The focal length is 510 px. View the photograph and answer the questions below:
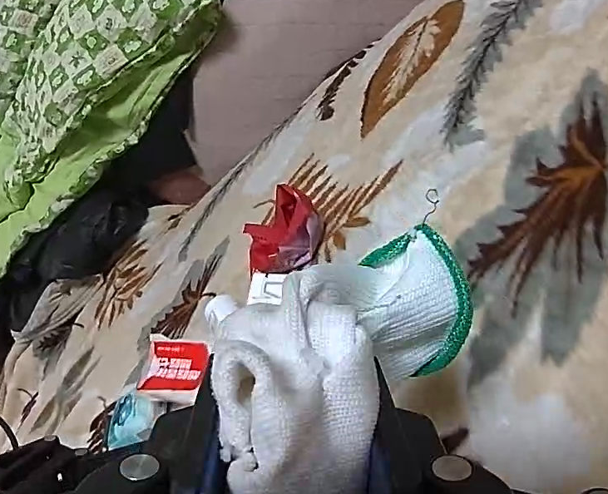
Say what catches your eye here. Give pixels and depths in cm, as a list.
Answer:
- green checked quilt [73,71]: 61.7 cm
- green-edged cuff [452,308]: 12.2 cm
- bunched white knit glove [306,412]: 8.8 cm

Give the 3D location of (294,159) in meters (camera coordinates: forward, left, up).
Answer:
(0.512, 0.010, 0.089)

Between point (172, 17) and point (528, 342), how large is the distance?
0.537 m

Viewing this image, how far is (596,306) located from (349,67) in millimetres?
448

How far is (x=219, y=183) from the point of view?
65.8 cm

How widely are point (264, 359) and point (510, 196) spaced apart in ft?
0.711

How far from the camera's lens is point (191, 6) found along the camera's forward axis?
54.5 centimetres

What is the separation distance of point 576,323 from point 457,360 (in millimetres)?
62

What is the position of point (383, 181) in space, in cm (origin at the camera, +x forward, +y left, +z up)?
(37.4, -5.9, 4.8)

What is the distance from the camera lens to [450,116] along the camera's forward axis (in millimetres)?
353

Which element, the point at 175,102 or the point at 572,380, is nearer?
the point at 572,380

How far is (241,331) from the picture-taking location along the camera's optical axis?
10.4 centimetres

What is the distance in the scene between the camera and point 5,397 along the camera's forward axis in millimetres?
776

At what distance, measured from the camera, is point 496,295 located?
23.7cm

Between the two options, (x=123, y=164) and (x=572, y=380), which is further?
(x=123, y=164)

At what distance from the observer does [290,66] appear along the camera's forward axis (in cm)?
60.6

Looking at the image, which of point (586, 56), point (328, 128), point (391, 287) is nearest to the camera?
point (391, 287)

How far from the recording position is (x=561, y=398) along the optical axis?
17.9 cm
